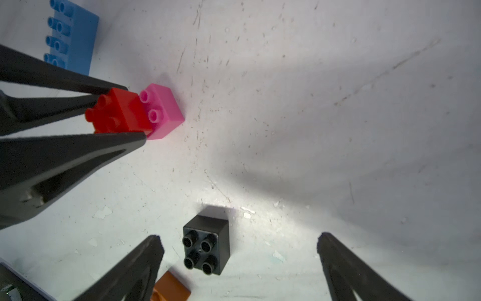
Q1. If the pink brick seen at <163, 112> slid a bit rightward in the camera's view, would the room between it and the gripper become smaller or larger?
A1. smaller

Q2. Would pushing the pink brick seen at <163, 112> toward the gripper mean moving it leftward in the camera's view?
A2. no

Q3. If the arm must approach the light-blue brick seen at <75, 36> from the side without crossing over the black brick seen at <206, 247> in the image, should it come from the right or left?
A3. left

Q4. If a caption for this image read 'the black brick seen at <206, 247> is on the right, the light-blue brick seen at <75, 36> is on the left', would the caption contain an error?
A4. no

Q5. Suppose the image is rotated 180 degrees. Which of the black brick seen at <206, 247> or the light-blue brick seen at <75, 36> would end up nearer the bottom edge?
A5. the light-blue brick

